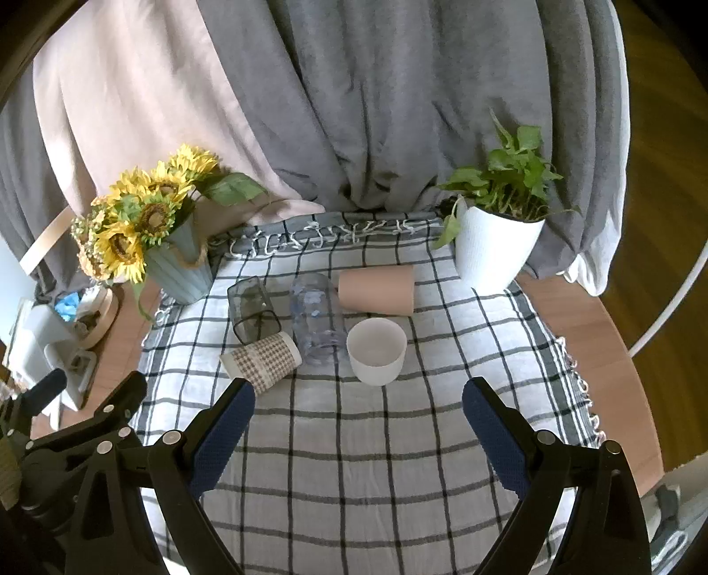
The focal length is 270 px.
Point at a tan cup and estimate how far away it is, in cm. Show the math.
Pixel: (377, 290)
Edges: (337, 290), (414, 290)
Size in pixels = 414 - 337 = 77 px
Real size ≈ 10.8 cm
Distance = focal length * real size / size in pixels = 270 * 10.8 / 77 = 37.9 cm
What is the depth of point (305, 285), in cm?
35.9
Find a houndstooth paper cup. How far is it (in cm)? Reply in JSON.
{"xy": [261, 359], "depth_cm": 31.2}
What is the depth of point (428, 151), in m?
0.389
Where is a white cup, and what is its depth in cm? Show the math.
Pixel: (377, 350)
Edges: (376, 317), (376, 386)
Size in pixels = 386 - 317 = 69 px
Real size ≈ 8.1 cm
Distance = focal length * real size / size in pixels = 270 * 8.1 / 69 = 31.7 cm
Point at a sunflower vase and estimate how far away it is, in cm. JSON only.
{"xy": [179, 266], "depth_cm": 39.0}
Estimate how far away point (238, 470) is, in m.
0.267
